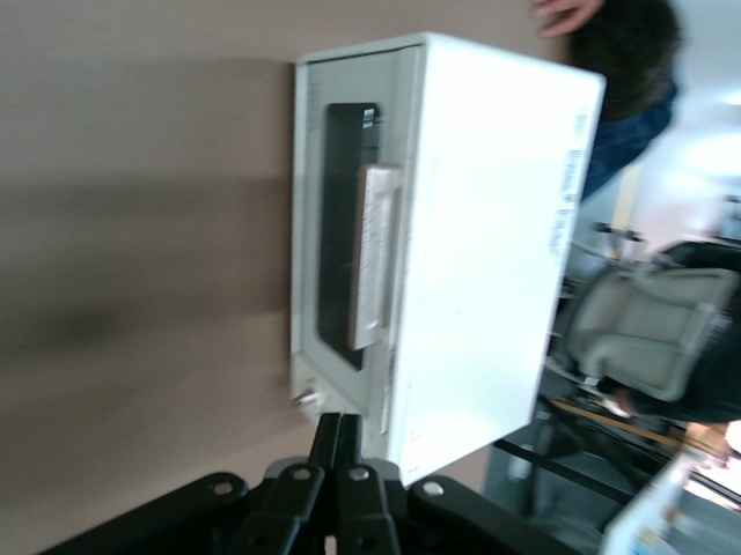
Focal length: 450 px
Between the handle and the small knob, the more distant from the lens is the small knob.
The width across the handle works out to 2.5 cm.
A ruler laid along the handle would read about 13.3 cm.
